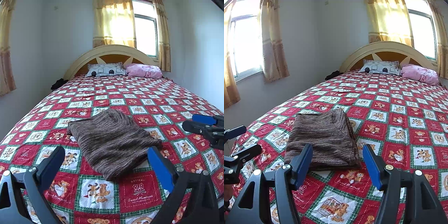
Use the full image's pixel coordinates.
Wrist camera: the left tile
| range to the curved cream headboard @ (x=108, y=51) | 1.51 metres. |
| the crumpled pink pillow @ (x=145, y=70)–the patterned grey pillow @ (x=105, y=70) distance | 0.57 metres. |
| the brown knitted garment @ (x=112, y=141) distance to camera | 0.27 metres. |
| the spot at pixel (x=54, y=180) z-depth | 0.18 metres. |
| depth at the crumpled pink pillow @ (x=145, y=70) | 1.36 metres. |
| measured depth of the patterned grey pillow @ (x=105, y=70) | 1.42 metres. |
| foreground pick, the spot at pixel (x=52, y=134) vs the spot at pixel (x=118, y=77) | The spot at pixel (x=52, y=134). |
